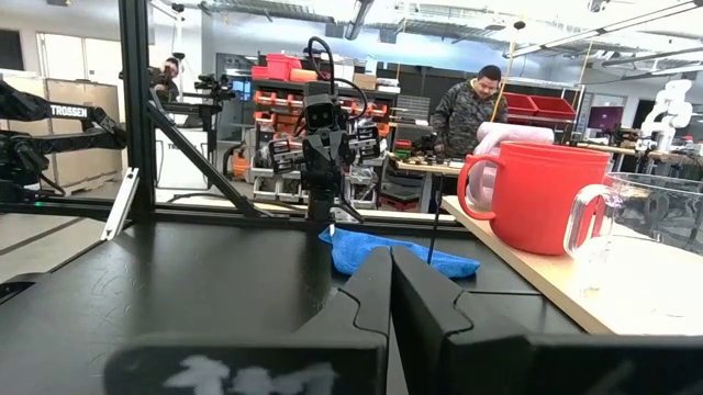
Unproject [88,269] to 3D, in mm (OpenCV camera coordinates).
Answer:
(-389, 106, 516)

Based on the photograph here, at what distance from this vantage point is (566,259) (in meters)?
0.31

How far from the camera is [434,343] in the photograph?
0.06 metres

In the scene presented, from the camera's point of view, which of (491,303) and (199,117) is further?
(199,117)

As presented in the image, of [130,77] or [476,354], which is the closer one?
[476,354]

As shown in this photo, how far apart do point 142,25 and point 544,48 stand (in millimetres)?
5328

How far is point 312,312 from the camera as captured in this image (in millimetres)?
464

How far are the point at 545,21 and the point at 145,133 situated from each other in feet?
17.42

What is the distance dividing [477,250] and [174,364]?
2.477ft

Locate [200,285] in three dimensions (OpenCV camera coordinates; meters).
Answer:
(-0.216, 0.125, 0.501)

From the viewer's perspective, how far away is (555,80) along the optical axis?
4905 mm

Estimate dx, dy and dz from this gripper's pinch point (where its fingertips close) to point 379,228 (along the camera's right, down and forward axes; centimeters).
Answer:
(4.9, 5.1, 68.4)

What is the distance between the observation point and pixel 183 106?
326.8 centimetres

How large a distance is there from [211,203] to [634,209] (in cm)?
77.2

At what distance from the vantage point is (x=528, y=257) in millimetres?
308

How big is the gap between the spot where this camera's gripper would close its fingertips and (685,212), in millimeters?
229

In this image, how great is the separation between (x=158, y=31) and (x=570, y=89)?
5.32 metres

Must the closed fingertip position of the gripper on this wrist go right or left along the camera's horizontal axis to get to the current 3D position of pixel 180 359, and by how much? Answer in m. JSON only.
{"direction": "left", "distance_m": 0.027}

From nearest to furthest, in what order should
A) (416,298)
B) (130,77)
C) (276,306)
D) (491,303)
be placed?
1. (416,298)
2. (276,306)
3. (491,303)
4. (130,77)

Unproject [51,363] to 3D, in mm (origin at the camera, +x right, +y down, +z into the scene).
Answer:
(-290, 160, 338)

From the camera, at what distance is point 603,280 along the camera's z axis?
0.23 metres

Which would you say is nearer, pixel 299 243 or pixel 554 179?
pixel 554 179

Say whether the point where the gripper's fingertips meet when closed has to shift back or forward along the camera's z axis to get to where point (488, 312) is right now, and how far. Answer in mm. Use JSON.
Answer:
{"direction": "back", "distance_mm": 46}

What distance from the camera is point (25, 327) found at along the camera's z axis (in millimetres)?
385

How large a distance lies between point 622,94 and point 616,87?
12.8 centimetres

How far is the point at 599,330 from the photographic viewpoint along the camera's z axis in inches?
8.56

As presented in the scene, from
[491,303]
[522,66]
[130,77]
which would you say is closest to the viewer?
[491,303]
